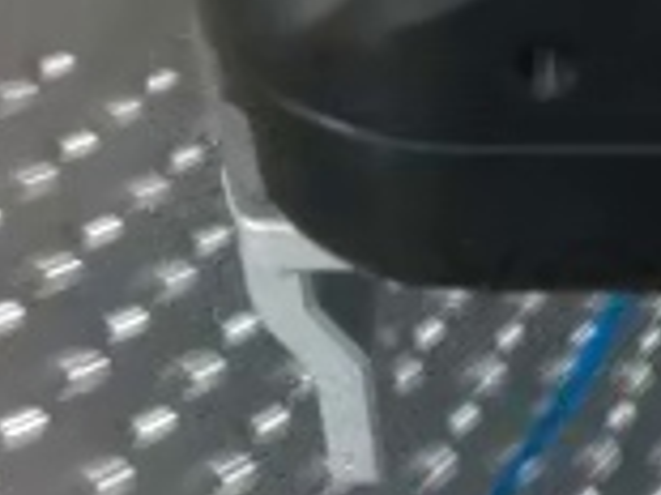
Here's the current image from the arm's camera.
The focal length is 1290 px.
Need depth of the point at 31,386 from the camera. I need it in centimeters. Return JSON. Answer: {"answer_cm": 20}
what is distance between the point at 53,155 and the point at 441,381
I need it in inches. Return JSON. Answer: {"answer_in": 3}
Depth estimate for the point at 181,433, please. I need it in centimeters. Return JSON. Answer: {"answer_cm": 21}
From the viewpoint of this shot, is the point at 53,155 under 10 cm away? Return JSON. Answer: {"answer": false}
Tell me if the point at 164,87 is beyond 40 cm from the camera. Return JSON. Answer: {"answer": false}
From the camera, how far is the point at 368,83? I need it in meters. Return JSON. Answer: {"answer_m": 0.08}
